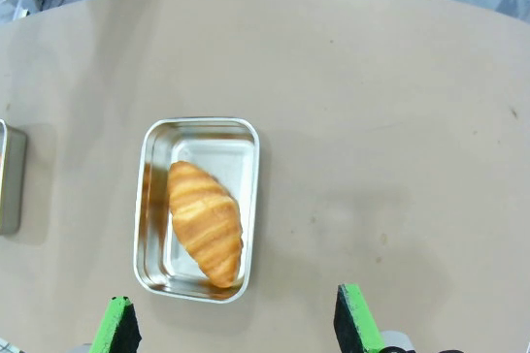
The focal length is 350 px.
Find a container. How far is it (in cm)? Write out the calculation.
Location: (221, 146)
Opposite edges: (188, 299), (203, 117)
Apparent size = sqrt((203 - 188)^2 + (299 - 117)^2) = 183 px
Actual size: about 19.1 cm
Distance from the camera = focal length * actual size / apparent size = 350 * 19.1 / 183 = 36.5 cm
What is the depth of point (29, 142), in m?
0.484
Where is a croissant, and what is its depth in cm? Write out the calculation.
Location: (204, 210)
Opposite edges: (198, 168), (214, 284)
Apparent size = sqrt((214 - 198)^2 + (284 - 168)^2) = 117 px
Actual size: about 12.4 cm
Distance from the camera = focal length * actual size / apparent size = 350 * 12.4 / 117 = 37.1 cm
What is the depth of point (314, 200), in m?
0.365
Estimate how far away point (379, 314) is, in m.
0.344
